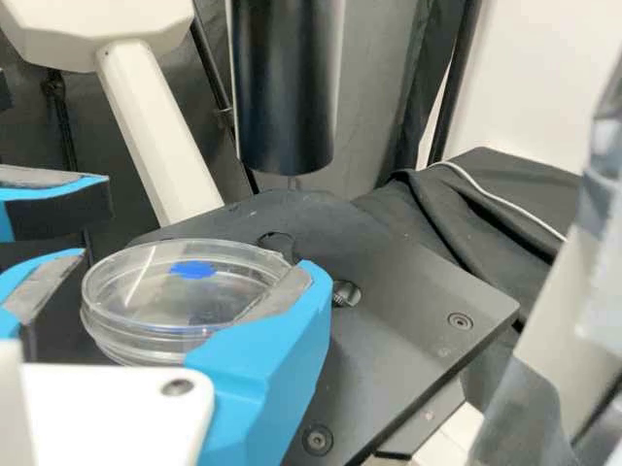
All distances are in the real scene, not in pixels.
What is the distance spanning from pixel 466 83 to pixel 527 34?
13.3 cm

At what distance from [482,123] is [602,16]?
24.6 cm

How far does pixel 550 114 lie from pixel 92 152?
2.435 ft

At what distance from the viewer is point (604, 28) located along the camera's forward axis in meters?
0.63

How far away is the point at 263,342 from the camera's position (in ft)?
0.27

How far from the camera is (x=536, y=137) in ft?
2.47

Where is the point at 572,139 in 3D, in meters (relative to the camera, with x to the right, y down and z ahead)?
(0.428, -0.155, 0.711)

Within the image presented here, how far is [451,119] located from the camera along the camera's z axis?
2.856 feet

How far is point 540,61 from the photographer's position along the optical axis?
71.1 cm

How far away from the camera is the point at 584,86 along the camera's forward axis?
673 millimetres

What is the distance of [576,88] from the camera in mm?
683

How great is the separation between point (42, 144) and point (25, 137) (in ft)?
0.07

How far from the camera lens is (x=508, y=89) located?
0.77 m

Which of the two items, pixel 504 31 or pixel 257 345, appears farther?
pixel 504 31

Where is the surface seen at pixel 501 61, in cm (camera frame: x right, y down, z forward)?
(33.1, -30.6, 76.3)

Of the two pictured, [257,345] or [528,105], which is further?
[528,105]

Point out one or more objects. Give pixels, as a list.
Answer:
- barrel [288, 87]
- dish [146, 303]
